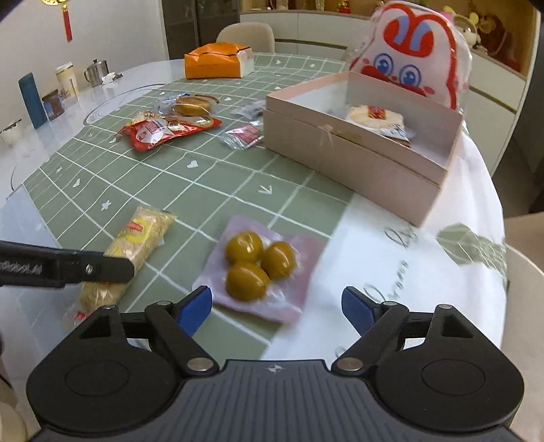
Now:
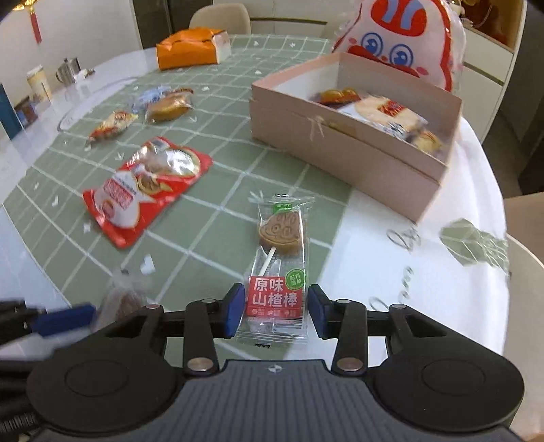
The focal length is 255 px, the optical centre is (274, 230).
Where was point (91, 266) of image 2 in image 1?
[104, 238]
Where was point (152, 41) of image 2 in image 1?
[179, 52]
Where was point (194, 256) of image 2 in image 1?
[203, 234]
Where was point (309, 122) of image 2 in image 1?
[319, 131]
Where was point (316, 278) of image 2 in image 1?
[314, 262]
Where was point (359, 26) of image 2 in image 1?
[373, 48]
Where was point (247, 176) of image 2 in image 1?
[258, 173]
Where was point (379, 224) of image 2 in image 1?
[378, 222]
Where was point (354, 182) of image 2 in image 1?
[357, 187]
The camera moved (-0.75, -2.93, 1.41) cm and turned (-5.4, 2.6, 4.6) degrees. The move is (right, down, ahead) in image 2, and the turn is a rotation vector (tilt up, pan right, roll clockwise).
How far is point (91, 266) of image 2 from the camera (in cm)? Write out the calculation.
In image 1: (104, 238)
Lens distortion: too large to triangulate
Estimated depth: about 18.4 cm
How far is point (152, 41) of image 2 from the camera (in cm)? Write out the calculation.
In image 1: (179, 52)
Lens distortion: too large to triangulate
Estimated depth: about 140.4 cm
